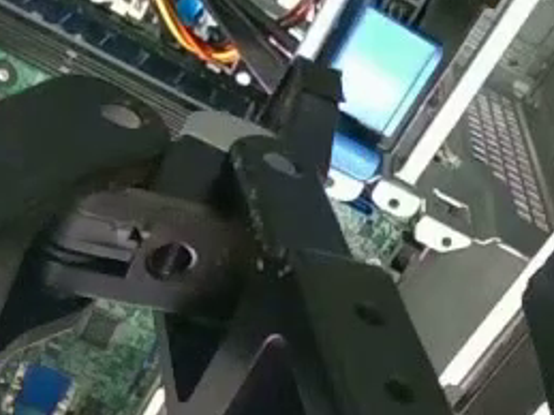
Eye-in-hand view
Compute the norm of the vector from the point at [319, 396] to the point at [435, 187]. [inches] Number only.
6.3

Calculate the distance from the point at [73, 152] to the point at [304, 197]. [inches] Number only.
1.1

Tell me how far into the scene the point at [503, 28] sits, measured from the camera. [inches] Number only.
7.9

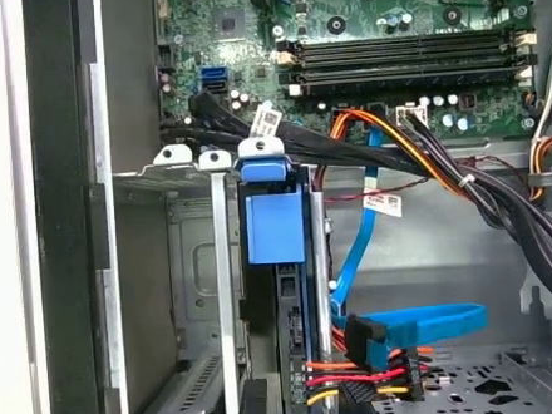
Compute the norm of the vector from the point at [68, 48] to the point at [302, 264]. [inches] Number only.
4.6

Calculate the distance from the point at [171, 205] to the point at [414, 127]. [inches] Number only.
6.7

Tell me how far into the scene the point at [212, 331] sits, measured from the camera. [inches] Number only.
13.7

